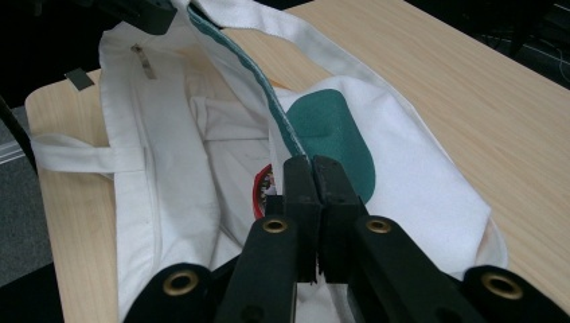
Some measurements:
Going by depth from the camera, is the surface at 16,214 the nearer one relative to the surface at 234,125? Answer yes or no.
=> no
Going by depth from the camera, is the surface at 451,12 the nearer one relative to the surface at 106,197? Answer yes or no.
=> no
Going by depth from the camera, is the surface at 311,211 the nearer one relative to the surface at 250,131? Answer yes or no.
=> yes
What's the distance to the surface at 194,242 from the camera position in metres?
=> 0.22
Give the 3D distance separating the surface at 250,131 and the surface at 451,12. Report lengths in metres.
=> 1.56
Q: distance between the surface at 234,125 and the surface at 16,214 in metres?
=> 1.05
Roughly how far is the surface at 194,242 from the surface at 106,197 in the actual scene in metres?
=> 0.12
